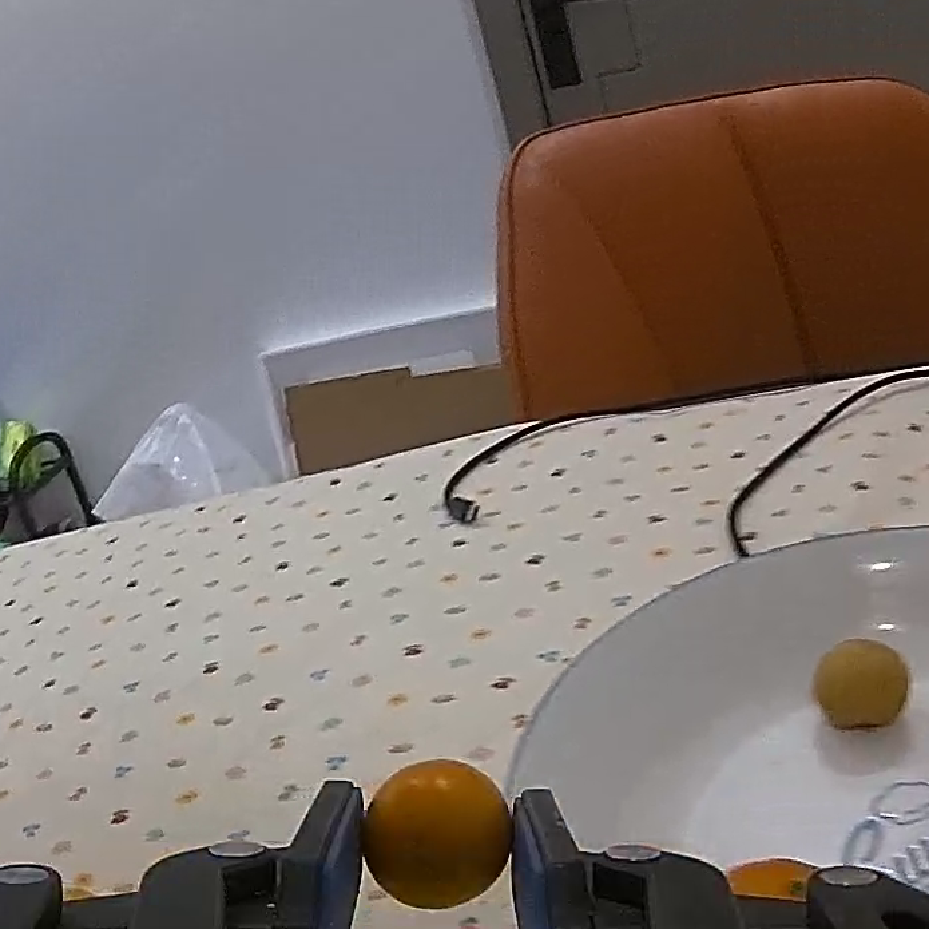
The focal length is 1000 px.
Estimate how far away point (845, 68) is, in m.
1.42
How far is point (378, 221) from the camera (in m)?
1.68
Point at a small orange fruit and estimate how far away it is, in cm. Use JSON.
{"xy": [437, 833], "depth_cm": 12.8}
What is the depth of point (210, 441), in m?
1.74
